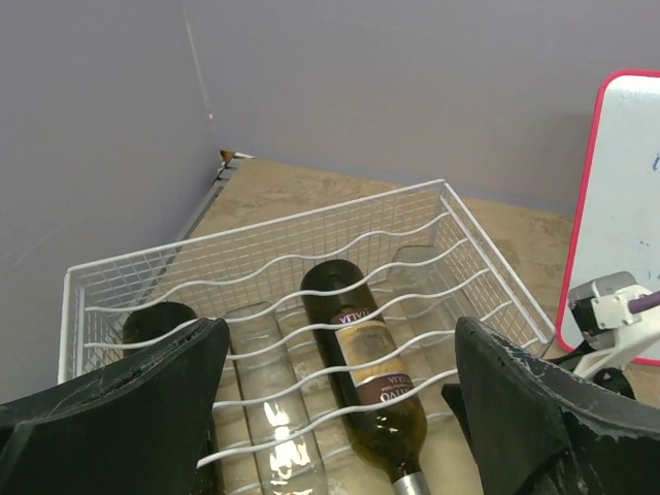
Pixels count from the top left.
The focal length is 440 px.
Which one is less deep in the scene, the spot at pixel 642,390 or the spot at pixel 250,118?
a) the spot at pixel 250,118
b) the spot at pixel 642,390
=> b
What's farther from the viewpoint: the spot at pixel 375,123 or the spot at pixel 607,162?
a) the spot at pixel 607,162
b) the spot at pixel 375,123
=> b
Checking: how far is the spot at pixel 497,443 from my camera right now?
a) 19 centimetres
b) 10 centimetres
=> b
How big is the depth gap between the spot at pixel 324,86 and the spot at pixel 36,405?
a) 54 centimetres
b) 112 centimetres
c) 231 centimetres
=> a
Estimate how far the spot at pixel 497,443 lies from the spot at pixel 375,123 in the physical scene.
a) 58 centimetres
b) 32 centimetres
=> a
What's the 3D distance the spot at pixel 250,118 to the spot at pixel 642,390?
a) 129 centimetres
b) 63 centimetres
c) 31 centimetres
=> b
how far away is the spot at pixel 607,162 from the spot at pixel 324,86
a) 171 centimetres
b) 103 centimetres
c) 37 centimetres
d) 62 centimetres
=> c
